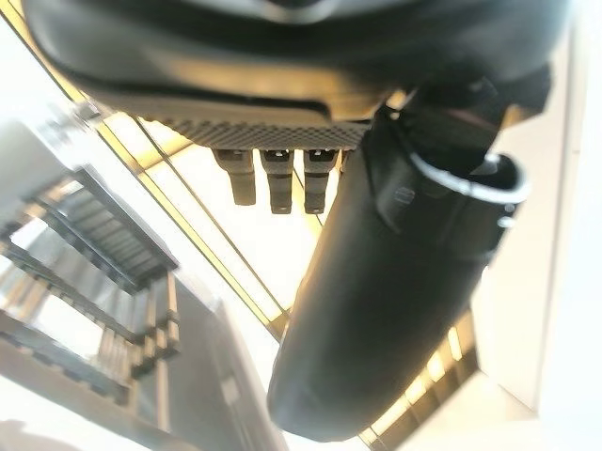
Q: Would the point at (89, 61) be more than 9 centimetres from the camera in this shot?
A: no
Q: How far does the point at (294, 419) lie from the point of view of this shot, in cm? Round it. Tell me briefly.
A: From the lens, the point at (294, 419) is about 9 centimetres away.
Q: What's the depth to the point at (371, 270), in cm? Round it. Tell me briefly.
A: Relative to the camera, the point at (371, 270) sits at a depth of 6 centimetres.
Q: Guess how far the point at (161, 85) is from the lens. Use cm. Round it. Tell me briefly.
A: The point at (161, 85) sits 5 centimetres from the camera.
Q: Report the point-to-point distance between the point at (161, 85) and the point at (294, 419). Use cm. Round it. Tell me briefly.
A: Measured point to point, the point at (161, 85) and the point at (294, 419) are 9 centimetres apart.
